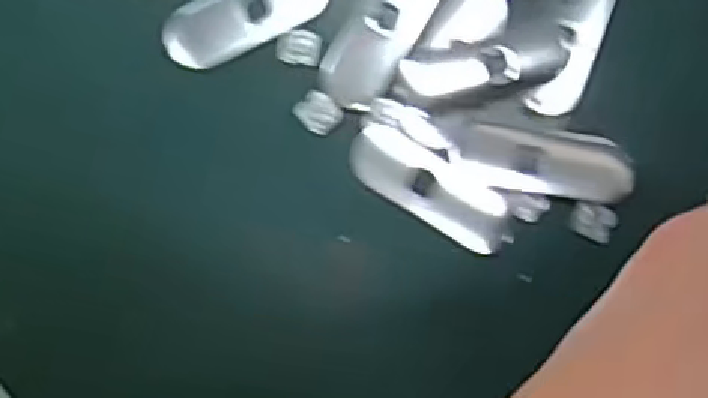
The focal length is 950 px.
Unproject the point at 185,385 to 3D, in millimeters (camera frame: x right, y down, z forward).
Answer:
(-50, 55, 291)

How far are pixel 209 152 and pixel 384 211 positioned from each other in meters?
0.056

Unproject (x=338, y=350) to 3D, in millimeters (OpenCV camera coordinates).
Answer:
(-4, 44, 283)

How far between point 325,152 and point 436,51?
0.044 m

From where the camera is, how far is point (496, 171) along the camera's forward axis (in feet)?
0.901

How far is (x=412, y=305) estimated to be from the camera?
279 millimetres

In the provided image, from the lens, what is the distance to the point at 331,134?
28.3cm

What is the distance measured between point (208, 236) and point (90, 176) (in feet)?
0.134

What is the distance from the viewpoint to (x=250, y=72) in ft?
0.949

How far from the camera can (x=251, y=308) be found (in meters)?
0.288

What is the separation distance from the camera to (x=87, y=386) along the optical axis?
29.5cm

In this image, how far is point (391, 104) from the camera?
28.1 centimetres

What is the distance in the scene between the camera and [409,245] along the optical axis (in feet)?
0.917

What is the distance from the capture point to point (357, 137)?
0.282 meters

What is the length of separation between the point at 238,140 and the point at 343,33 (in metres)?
0.045

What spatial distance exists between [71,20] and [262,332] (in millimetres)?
113

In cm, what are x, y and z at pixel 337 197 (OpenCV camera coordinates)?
(-0.5, 0.0, 28.3)

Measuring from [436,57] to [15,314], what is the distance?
15.0 centimetres
